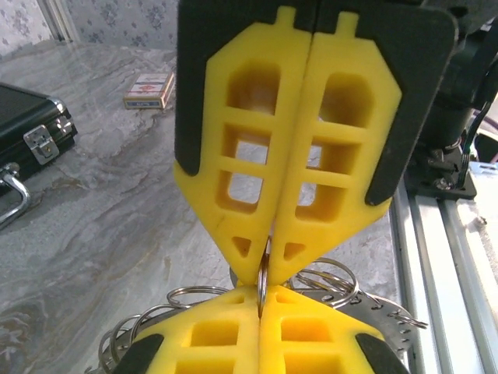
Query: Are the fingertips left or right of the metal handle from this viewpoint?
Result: Right.
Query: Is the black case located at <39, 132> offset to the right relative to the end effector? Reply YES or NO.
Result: NO.
